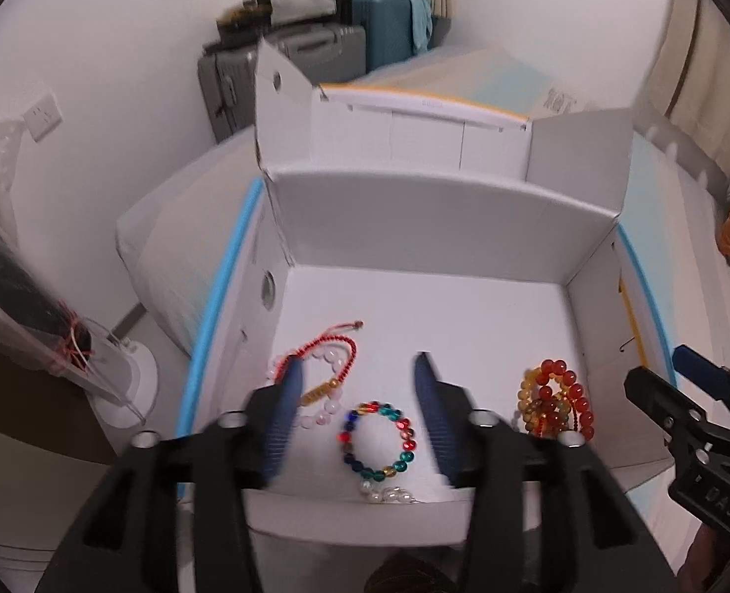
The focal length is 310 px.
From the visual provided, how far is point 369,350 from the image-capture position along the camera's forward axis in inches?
10.79

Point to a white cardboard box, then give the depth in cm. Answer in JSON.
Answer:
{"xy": [424, 223], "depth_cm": 25.9}

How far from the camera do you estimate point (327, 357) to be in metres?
0.264

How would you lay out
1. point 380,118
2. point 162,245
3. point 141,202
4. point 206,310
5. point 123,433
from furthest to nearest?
1. point 123,433
2. point 141,202
3. point 380,118
4. point 162,245
5. point 206,310

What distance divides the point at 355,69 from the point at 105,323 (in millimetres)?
1154

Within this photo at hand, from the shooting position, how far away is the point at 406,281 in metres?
0.313

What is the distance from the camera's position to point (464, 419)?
0.080 metres

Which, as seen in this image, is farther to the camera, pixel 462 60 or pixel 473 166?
pixel 462 60

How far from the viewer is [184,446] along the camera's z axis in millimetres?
68

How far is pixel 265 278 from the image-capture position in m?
0.249

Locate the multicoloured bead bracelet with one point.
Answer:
(379, 438)

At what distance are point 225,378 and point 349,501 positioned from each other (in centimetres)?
14.0

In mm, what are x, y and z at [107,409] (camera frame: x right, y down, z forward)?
(-810, 364, 656)

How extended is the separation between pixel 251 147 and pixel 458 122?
0.322 metres

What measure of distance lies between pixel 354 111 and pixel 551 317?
381 mm

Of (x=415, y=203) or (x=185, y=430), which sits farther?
(x=415, y=203)

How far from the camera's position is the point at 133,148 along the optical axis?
0.572 meters

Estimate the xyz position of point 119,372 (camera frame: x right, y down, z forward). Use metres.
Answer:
(-0.715, 0.226, 0.656)

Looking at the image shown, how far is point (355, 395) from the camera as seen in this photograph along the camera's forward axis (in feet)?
0.829
